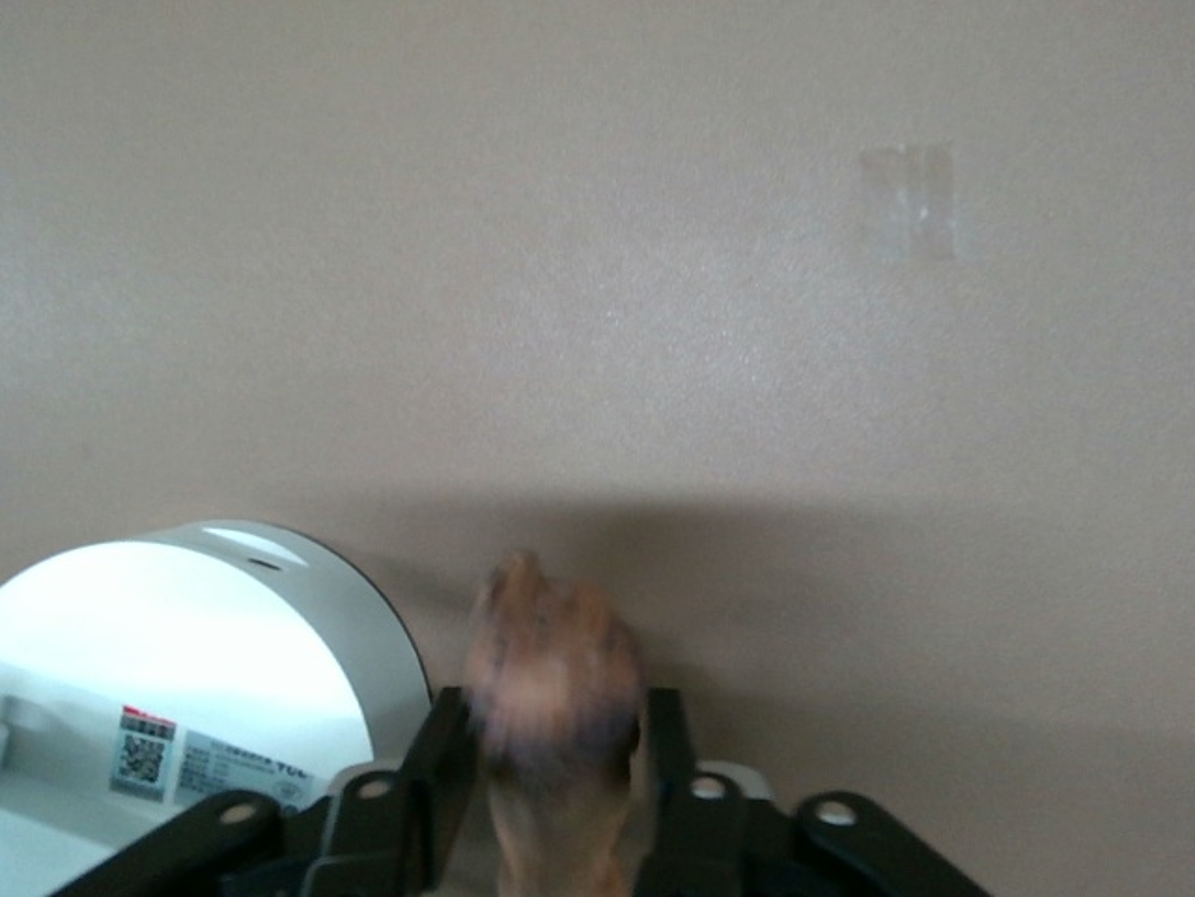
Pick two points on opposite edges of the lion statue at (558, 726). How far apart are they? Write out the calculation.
Actual span ≈ 3.4 cm
Edges: (477, 736), (644, 717)
Span in pixels = √((644 - 477)² + (736 - 717)²) = 168 px
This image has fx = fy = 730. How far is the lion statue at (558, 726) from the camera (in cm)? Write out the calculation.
Distance = focal length · actual span / span in pixels = 730 · 3.4 / 168 = 14.8 cm
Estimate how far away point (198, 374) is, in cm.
19.9
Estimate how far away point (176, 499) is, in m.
0.20
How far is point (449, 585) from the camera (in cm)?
19.5
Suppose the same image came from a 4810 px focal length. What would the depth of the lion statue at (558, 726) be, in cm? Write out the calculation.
Distance = focal length · actual span / span in pixels = 4810 · 3.4 / 168 = 97.3 cm
